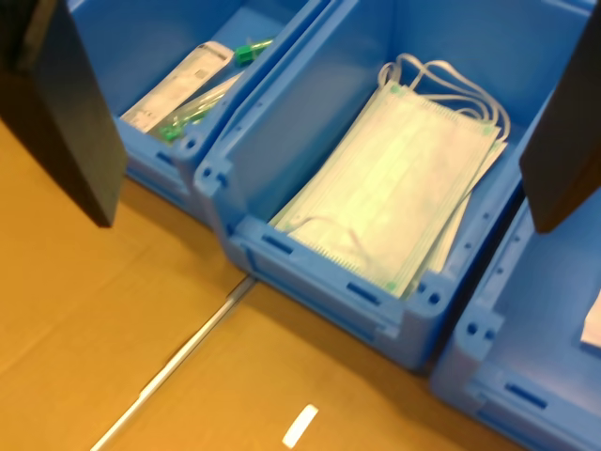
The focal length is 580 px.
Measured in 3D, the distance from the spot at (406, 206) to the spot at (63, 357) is 242 mm.
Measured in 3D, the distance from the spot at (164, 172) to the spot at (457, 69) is 229 mm.
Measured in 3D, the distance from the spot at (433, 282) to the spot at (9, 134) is 365 mm.
